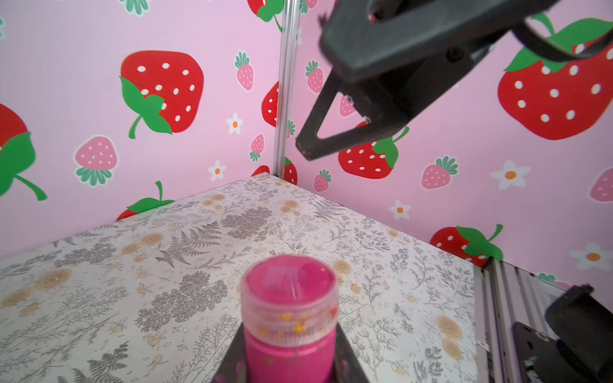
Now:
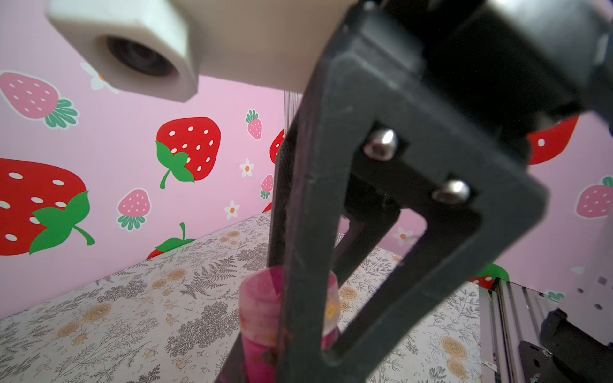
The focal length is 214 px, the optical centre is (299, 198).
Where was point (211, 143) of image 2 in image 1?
[192, 87]
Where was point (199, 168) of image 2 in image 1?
[178, 118]
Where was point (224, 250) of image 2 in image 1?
[207, 214]
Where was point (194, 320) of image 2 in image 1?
[171, 291]
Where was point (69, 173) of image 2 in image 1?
[3, 107]
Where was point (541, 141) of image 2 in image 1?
[571, 113]
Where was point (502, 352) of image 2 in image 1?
[494, 331]
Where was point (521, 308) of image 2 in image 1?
[513, 288]
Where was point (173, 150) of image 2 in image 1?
[144, 92]
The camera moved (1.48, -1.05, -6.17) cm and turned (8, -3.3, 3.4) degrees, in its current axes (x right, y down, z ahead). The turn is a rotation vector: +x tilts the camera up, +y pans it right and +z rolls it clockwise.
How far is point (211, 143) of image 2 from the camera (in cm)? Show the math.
Match in image 1: (192, 87)
Lens distortion: small, but non-square pixels can throw off triangulation
Depth ≈ 65.6 cm
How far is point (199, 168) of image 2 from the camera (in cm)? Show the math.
Match in image 1: (178, 118)
Lens distortion: small
Corrected for the turn = (178, 118) rotated by (-8, 3.3, -3.4) degrees = (195, 159)
Shift in y = 159 - 168 = -9 px, too small to triangulate
Depth ≈ 64.7 cm
